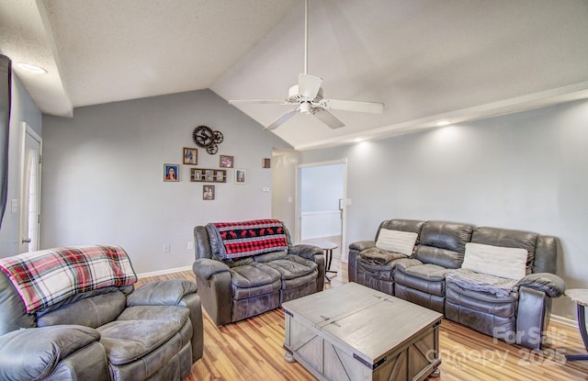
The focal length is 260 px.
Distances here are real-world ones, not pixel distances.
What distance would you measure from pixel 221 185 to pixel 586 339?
192 inches

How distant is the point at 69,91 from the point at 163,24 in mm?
1665

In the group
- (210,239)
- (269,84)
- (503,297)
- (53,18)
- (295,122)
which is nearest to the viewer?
(53,18)

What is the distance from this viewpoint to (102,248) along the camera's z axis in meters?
2.24

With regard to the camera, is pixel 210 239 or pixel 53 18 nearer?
pixel 53 18

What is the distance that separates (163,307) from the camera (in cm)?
204

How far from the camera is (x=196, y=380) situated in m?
1.97

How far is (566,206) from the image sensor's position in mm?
2844

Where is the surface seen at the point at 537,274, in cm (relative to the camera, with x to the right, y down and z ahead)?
(231, 80, 250)

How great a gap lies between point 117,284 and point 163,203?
2447 mm

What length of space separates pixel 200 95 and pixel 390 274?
4.24 metres

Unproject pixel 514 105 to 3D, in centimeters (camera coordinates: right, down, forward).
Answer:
(244, -95, 294)

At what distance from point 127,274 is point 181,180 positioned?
2.54 meters

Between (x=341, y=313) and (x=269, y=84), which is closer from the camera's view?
(x=341, y=313)

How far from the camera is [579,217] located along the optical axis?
9.08 ft

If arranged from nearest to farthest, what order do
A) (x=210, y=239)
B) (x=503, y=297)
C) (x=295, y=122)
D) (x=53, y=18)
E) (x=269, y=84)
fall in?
(x=53, y=18)
(x=503, y=297)
(x=210, y=239)
(x=269, y=84)
(x=295, y=122)

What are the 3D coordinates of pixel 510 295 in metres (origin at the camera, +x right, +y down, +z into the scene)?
(1.99, 0.97, 2.44)

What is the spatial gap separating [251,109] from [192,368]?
4.12m

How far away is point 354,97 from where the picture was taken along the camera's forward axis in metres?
3.67

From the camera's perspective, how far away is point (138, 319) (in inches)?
74.7

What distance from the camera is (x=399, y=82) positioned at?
3207 millimetres

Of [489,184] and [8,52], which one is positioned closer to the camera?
[8,52]

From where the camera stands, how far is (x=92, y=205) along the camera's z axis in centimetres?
386
